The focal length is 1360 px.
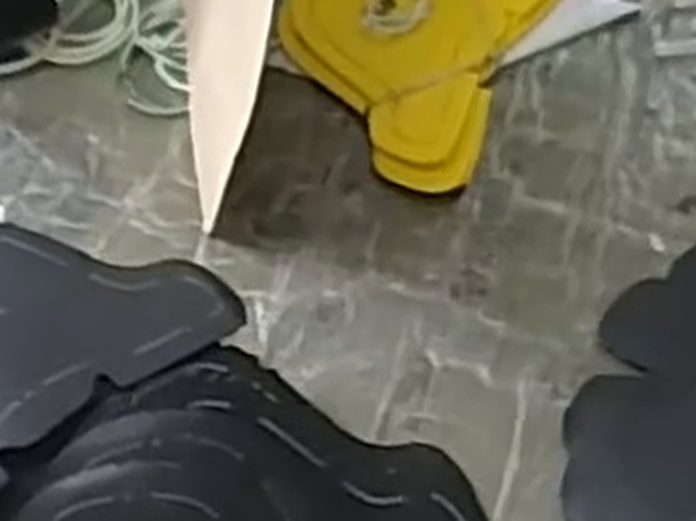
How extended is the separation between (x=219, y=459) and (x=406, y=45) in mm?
203

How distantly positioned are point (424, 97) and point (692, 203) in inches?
4.04

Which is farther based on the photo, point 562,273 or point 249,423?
point 562,273

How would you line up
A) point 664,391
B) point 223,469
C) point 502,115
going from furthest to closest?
point 502,115 → point 664,391 → point 223,469

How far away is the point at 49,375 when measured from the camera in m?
0.374

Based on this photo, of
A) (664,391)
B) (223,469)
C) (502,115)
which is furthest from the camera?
(502,115)

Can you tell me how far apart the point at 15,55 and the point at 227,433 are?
20.7 cm

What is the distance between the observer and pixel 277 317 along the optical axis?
447mm

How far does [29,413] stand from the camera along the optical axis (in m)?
0.367

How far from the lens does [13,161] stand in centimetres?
49.0

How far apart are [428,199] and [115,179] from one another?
4.34 inches

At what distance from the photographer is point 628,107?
1.648ft

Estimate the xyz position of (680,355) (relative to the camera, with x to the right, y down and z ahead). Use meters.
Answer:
(0.105, 0.030, 0.422)

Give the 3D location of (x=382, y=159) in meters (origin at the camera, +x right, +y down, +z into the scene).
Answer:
(0.012, -0.036, 0.480)

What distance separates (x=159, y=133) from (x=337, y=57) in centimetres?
7.4

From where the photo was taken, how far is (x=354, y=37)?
1.697 ft

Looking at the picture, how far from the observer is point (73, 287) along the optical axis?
390mm

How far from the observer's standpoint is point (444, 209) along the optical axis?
1.550 feet

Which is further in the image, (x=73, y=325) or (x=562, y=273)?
(x=562, y=273)

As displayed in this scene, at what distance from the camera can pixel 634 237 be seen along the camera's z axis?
464 mm

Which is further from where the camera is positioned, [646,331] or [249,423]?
[646,331]

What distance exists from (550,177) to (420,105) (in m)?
0.053

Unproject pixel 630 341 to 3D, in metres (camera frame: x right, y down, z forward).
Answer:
(0.091, 0.026, 0.431)
